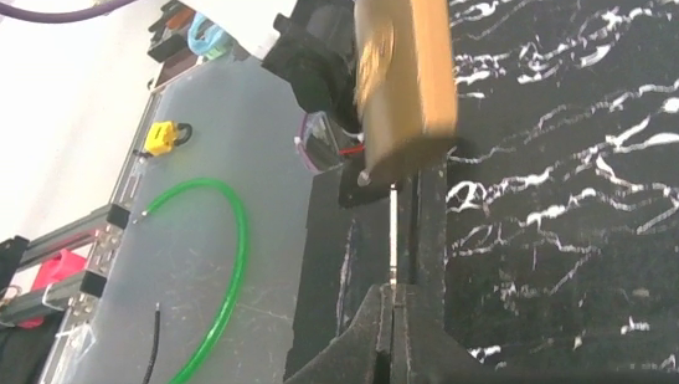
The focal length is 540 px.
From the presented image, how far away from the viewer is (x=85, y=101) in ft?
7.222

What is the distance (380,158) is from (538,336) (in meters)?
0.248

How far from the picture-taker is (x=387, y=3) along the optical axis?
130 mm

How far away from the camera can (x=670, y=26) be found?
383 mm

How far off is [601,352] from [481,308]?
0.296 ft

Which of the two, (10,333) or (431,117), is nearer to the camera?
(431,117)

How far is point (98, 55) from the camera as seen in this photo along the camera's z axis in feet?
7.582

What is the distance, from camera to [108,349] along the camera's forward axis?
679 millimetres

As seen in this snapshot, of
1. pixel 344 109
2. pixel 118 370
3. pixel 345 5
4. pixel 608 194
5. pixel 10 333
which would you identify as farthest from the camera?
pixel 10 333

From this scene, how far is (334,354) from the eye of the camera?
0.092 meters

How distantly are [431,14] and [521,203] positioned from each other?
0.990 feet

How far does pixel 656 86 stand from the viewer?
366 mm

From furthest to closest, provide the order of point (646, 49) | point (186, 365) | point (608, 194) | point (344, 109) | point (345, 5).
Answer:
1. point (186, 365)
2. point (344, 109)
3. point (345, 5)
4. point (646, 49)
5. point (608, 194)

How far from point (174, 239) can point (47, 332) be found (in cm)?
34.8

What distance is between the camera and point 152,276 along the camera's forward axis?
0.698m

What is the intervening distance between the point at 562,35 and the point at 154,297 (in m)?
0.534

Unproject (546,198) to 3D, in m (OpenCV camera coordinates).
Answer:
(0.152, 0.004, 0.380)

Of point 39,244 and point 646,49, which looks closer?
point 646,49

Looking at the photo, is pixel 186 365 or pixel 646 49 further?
pixel 186 365

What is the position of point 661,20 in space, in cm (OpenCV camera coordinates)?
(24.5, -13.2, 39.1)

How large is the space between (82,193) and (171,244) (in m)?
1.551

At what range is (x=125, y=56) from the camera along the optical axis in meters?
2.333

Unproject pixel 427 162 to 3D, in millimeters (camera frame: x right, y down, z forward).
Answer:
(22, -7, 131)
